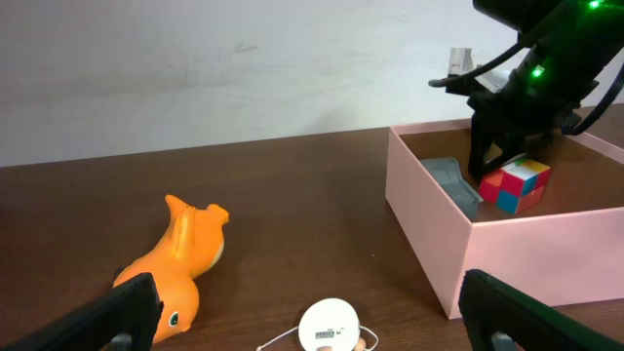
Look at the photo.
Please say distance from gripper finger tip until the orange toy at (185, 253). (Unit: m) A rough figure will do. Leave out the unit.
0.22
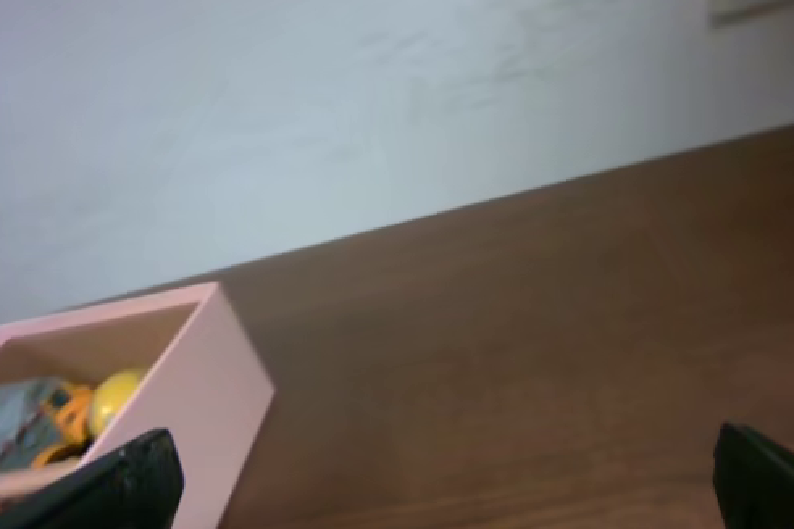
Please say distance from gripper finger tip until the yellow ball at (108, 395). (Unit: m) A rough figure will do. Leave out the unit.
0.34
